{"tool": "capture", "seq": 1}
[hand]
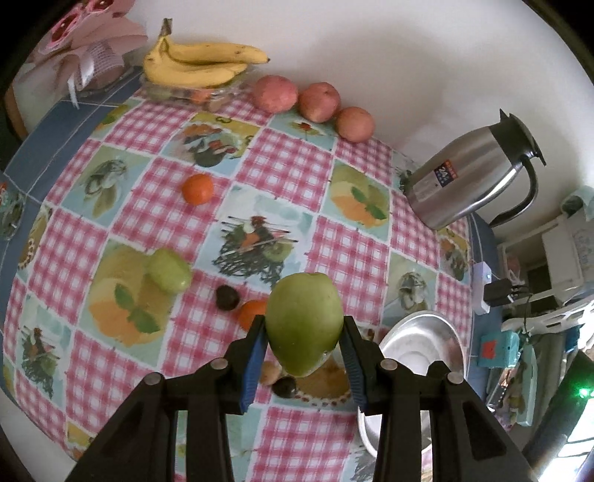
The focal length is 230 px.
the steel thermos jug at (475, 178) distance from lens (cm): 25.9
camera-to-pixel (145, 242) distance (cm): 21.1
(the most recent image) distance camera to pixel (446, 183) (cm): 29.5
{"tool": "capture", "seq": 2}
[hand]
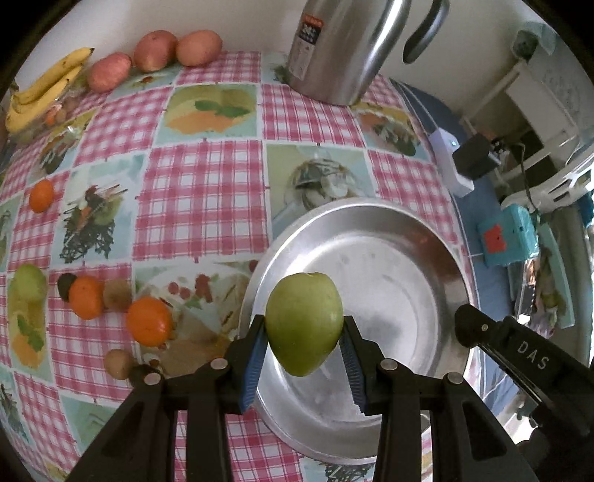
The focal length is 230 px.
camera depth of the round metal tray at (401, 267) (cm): 20.9
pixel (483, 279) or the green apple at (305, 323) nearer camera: green apple at (305, 323)
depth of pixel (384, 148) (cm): 24.8
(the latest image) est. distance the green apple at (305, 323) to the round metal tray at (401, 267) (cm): 15.3
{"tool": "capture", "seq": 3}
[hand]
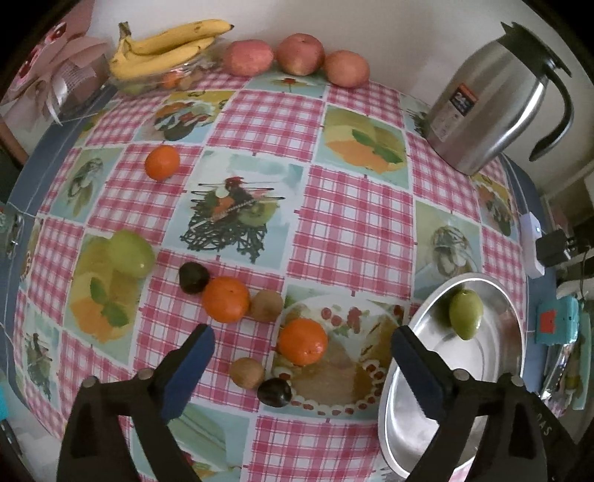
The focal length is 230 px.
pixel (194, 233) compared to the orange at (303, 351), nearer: orange at (303, 351)
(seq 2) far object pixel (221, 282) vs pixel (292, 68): pixel (292, 68)
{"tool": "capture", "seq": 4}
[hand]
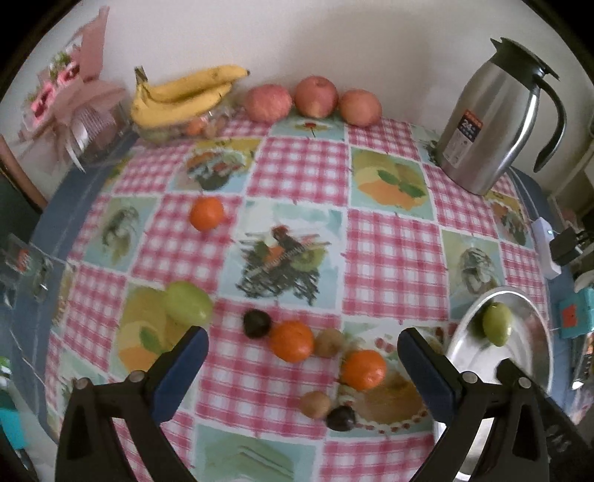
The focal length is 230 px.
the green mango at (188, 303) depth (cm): 17.1
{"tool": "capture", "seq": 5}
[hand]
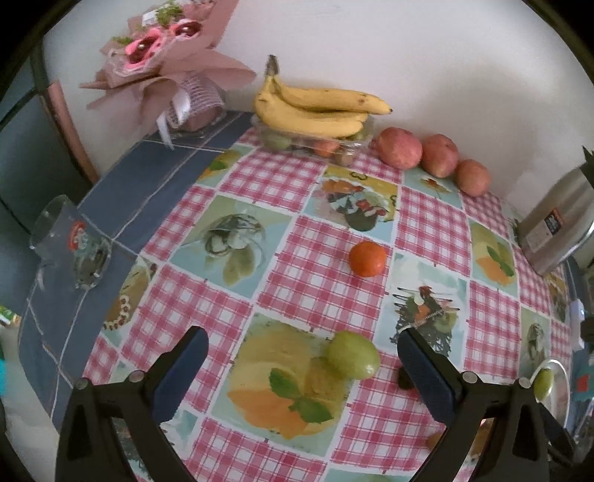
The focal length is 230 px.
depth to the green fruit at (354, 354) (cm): 16.6
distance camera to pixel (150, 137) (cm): 37.2
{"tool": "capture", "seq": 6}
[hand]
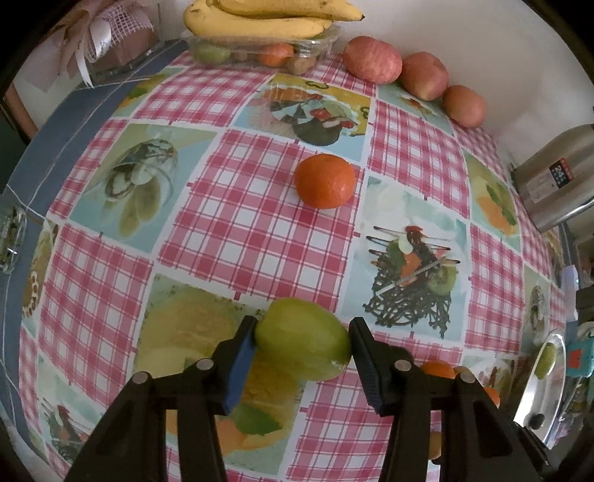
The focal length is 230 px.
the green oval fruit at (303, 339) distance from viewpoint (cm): 9.3
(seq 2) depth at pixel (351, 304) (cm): 18.9
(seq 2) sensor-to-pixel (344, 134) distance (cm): 23.6
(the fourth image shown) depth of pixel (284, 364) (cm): 18.5
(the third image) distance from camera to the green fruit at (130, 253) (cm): 14.5
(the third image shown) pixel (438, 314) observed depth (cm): 19.5
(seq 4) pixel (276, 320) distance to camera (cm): 20.0
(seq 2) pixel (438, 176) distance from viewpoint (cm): 26.5
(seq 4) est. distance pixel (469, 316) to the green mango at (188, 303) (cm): 25.5
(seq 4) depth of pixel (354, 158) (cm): 28.2
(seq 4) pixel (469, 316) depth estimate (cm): 17.0
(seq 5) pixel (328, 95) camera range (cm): 27.0
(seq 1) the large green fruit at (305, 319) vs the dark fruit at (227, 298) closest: large green fruit
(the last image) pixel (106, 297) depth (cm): 11.4
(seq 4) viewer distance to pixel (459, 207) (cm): 25.8
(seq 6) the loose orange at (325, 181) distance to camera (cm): 12.7
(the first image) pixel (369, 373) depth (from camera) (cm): 7.0
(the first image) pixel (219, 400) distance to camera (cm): 5.8
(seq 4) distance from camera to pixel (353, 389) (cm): 17.6
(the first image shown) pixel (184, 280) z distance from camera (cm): 19.5
